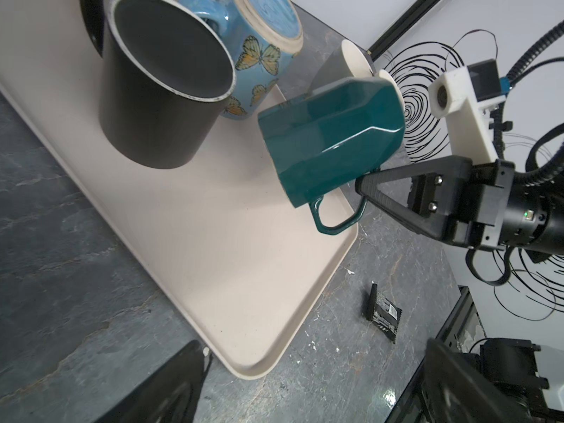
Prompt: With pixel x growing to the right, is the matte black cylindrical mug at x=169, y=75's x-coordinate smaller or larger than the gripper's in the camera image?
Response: smaller

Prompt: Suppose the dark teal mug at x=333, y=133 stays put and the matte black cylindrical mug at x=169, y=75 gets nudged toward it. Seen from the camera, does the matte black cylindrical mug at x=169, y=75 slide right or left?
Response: right

